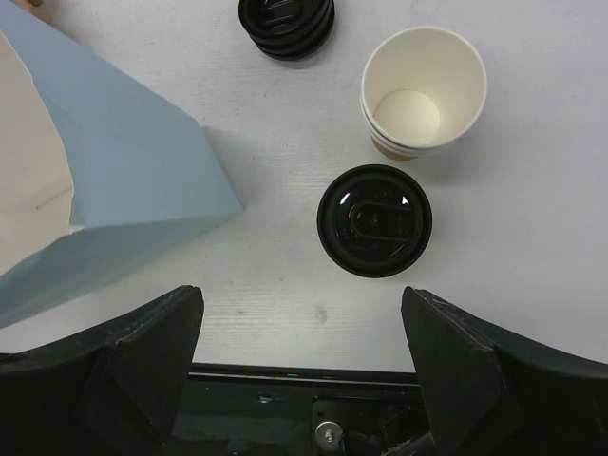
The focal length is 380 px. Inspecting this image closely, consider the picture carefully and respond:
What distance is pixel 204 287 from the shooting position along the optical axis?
16.08 inches

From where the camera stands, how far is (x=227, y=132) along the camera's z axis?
407 mm

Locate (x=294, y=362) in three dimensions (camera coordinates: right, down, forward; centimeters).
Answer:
(-0.7, 14.3, 39.4)

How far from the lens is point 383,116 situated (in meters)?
0.354

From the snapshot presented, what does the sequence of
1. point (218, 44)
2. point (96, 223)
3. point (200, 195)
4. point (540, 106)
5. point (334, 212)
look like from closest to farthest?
point (96, 223), point (334, 212), point (200, 195), point (540, 106), point (218, 44)

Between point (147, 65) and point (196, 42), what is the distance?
0.062 m

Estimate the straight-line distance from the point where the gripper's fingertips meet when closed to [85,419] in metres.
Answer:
0.089

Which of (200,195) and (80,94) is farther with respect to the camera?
(200,195)

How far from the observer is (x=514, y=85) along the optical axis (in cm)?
36.6

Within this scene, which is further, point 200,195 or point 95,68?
point 200,195

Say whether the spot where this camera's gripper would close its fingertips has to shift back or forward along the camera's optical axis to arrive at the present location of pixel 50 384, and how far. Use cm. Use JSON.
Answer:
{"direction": "back", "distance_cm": 8.8}

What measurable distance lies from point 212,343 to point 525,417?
1.242ft

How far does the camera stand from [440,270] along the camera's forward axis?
37.4 cm

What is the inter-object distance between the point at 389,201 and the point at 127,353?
22.6cm

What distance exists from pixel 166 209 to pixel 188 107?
21.1 centimetres

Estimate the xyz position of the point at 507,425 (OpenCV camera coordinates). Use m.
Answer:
(0.040, 0.039, 0.072)

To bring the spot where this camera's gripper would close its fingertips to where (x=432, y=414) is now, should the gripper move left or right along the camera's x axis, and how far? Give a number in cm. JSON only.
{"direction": "right", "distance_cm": 4.3}

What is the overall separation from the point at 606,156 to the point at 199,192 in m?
0.381

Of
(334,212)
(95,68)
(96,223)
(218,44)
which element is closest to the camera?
(96,223)

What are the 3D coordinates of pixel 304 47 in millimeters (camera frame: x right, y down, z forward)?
(2, -176, 365)

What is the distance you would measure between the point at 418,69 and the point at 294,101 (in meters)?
0.135

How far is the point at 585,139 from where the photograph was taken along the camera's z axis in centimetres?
35.6

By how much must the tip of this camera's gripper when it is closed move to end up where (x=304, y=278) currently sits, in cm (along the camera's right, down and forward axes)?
(0.5, 3.6, 24.4)

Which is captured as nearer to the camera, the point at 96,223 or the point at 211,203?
the point at 96,223

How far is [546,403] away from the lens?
61 mm

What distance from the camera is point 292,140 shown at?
0.397m

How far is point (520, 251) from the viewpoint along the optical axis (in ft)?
1.191
